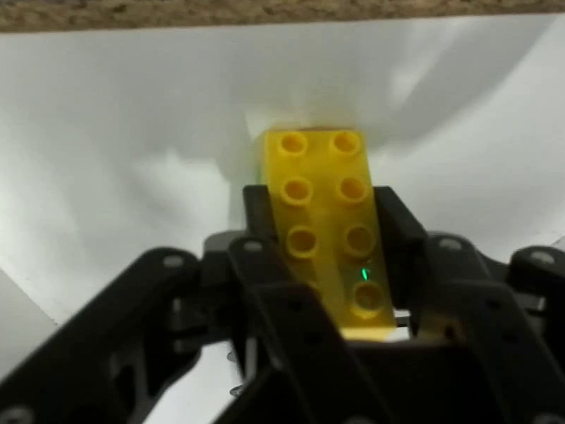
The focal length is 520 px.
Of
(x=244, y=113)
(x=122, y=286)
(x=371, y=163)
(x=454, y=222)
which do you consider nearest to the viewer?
(x=122, y=286)

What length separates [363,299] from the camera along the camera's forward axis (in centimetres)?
14.4

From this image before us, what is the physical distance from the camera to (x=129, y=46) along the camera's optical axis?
12.5 centimetres

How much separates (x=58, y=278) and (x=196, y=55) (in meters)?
0.16

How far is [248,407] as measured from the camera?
81 millimetres

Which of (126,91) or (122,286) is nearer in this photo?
(122,286)

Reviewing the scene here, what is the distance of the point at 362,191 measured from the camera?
0.16 m

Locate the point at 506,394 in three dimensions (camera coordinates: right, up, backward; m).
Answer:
(0.031, -0.025, -0.076)

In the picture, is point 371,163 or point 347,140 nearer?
point 347,140

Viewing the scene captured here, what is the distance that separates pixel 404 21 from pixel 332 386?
9.6 cm

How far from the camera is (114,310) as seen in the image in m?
0.10

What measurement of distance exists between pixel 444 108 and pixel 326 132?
37mm

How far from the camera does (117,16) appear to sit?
0.397 feet

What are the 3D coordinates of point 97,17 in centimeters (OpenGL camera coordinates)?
(-4.5, 4.7, -12.0)

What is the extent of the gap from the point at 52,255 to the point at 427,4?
178mm

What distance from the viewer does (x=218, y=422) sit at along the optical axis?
0.08 m

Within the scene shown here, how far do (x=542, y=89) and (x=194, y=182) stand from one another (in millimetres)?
115

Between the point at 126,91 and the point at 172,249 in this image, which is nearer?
the point at 172,249

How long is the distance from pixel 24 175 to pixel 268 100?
0.09 metres

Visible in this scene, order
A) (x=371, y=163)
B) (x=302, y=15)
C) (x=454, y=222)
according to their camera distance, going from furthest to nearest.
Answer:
(x=454, y=222) → (x=371, y=163) → (x=302, y=15)

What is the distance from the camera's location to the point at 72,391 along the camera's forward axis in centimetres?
7.8

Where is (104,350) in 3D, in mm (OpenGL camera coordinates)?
(-31, -24, -87)

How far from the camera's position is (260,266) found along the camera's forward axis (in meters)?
0.12
